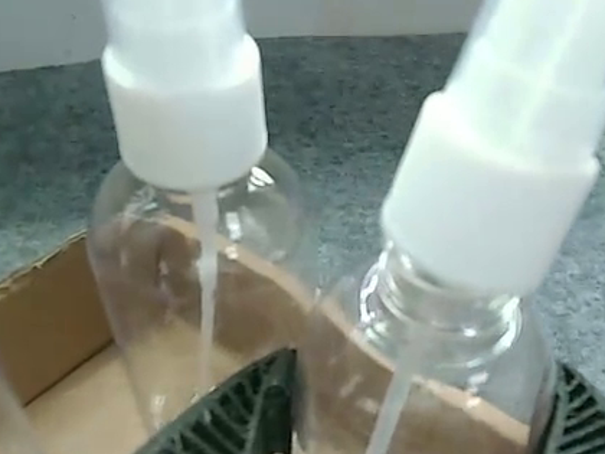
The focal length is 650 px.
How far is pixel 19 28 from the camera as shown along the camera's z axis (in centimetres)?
30.9

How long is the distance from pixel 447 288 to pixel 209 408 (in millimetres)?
43

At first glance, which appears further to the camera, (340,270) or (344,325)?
(340,270)

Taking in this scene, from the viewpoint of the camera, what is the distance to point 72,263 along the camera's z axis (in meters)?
0.181

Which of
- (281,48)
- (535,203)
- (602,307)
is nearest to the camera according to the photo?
(535,203)

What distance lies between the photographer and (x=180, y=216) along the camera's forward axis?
11.0cm

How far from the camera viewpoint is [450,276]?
8.2 cm

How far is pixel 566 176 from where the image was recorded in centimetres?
7.5

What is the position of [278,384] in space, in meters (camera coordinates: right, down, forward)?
(-0.004, 0.027, 0.112)

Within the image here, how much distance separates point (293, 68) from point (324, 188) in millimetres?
92

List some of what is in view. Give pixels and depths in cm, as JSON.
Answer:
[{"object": "capped bottle", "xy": [455, 319], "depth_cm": 8.7}]

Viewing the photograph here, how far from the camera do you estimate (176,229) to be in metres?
0.111

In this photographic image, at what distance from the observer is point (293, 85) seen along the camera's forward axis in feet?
1.049

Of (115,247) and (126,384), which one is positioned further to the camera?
(126,384)

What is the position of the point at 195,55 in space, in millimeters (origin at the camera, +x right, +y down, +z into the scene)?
(-15, -23, 92)

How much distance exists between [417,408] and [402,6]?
0.296m

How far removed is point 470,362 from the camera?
9.2cm

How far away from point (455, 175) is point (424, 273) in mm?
15
